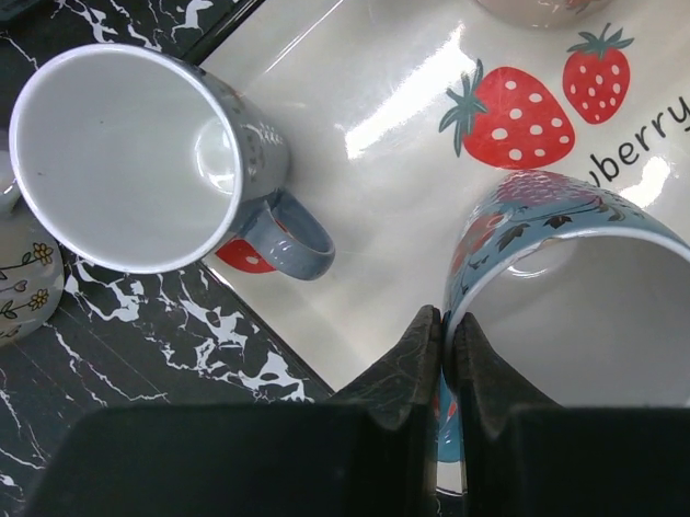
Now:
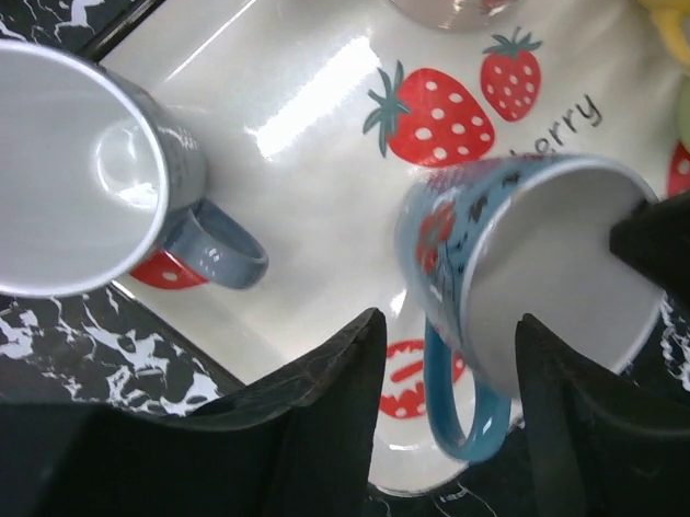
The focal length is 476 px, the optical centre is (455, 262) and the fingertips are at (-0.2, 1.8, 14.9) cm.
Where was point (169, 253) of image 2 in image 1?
[246, 240]
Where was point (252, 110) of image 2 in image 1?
[334, 106]
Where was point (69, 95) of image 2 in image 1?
[173, 94]
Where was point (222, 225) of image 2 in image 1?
[298, 215]
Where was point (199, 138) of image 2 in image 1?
[283, 132]
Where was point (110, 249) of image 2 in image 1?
[196, 232]
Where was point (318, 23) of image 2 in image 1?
[401, 23]
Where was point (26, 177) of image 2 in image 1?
[135, 165]
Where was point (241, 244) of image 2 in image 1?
[312, 236]
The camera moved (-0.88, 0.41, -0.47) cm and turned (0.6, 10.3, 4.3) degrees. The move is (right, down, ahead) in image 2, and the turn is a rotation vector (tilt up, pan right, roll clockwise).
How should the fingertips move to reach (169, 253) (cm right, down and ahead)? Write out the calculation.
In image 1: (246, 240)
Lens distortion: small
Corrected for the turn = (246, 240) rotated by (-0.6, -10.3, -4.3) degrees = (133, 264)
Shift in x = 133 - 169 = -36 px
Pixels from centre = 133 - 455 = -322 px
Depth = (focal length * move right - pixels from centre * move ahead) / shift = (476 * (-0.88) - (-322) * (-0.47)) / (-36) = (-418.88 - 151.34) / (-36) = -570.22 / (-36) = 15.8 cm
Right of the camera = (x - centre x) * depth / focal length = (169 - 455) * 15.8 / 476 = -9.5 cm
Down from the camera = (y - centre y) * depth / focal length = (253 - 262) * 15.8 / 476 = -0.3 cm
From the fingertips = (right, down, depth) - fingertips = (-9.5, -0.3, 15.8) - (-0.2, 1.8, 14.9) = (-9.3, -2.1, 0.9) cm
Would the fingertips close on that exact spot? no
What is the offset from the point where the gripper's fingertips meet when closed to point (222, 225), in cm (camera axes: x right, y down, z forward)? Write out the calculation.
In image 1: (298, 215)
Lens distortion: small
Corrected for the turn = (298, 215) rotated by (-0.6, -10.3, -4.3) degrees = (193, 233)
Shift in x = 193 - 222 = -29 px
Pixels from centre = 193 - 455 = -262 px
Depth = (focal length * move right - pixels from centre * move ahead) / shift = (476 * (-0.88) - (-262) * (-0.47)) / (-29) = (-418.88 - 123.14) / (-29) = -542.02 / (-29) = 18.7 cm
Right of the camera = (x - centre x) * depth / focal length = (222 - 455) * 18.7 / 476 = -9.2 cm
Down from the camera = (y - centre y) * depth / focal length = (225 - 262) * 18.7 / 476 = -1.5 cm
From the fingertips = (right, down, depth) - fingertips = (-9.2, -1.5, 18.7) - (-0.2, 1.8, 14.9) = (-9.0, -3.3, 3.8) cm
Would the fingertips close on that exact spot? no
